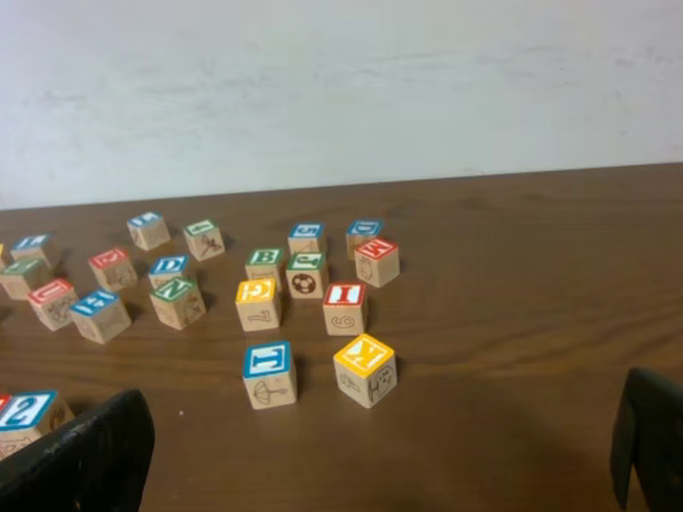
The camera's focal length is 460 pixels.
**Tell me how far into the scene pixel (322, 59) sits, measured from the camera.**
54.6 cm.

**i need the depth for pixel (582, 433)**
26.8 cm.

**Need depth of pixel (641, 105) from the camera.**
53.8 cm.

